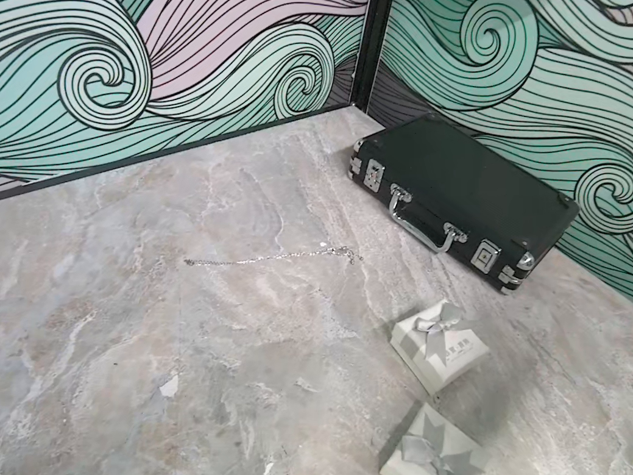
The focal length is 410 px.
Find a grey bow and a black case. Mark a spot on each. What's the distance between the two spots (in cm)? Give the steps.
Grey bow: at (421, 449), depth ≈ 35.0 cm
Black case: at (466, 196), depth ≈ 55.7 cm
Difference in the image plane ≈ 25.9 cm
Depth difference = 55.7 − 35.0 = 20.7 cm
Total distance = √(difference in the image plane² + depth difference²) = √(25.9² + 20.7²) = 33.2 cm
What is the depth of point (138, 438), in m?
0.33
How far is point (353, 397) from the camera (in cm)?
39.8
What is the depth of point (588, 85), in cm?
59.2
